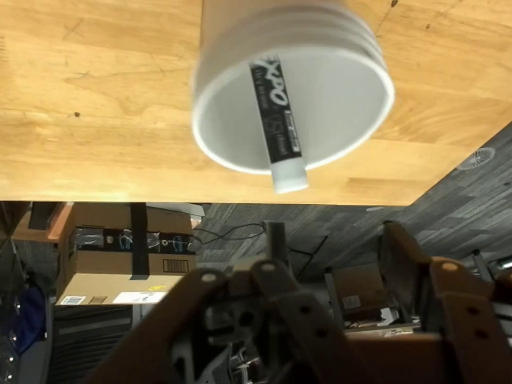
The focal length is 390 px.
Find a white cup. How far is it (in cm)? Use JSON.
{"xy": [307, 32], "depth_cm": 14.3}
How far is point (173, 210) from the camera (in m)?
1.21
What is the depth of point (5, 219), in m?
1.69
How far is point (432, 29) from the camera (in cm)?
31.6
